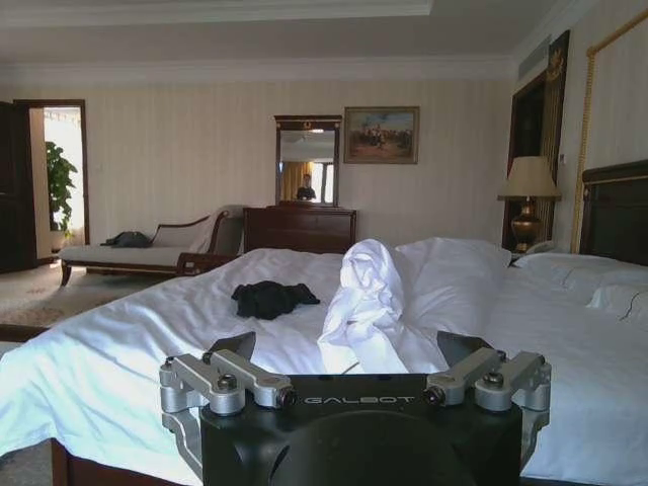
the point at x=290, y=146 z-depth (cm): 445
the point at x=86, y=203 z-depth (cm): 485
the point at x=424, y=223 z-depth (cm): 441
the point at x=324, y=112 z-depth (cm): 441
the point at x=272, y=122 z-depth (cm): 449
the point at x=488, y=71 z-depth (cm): 416
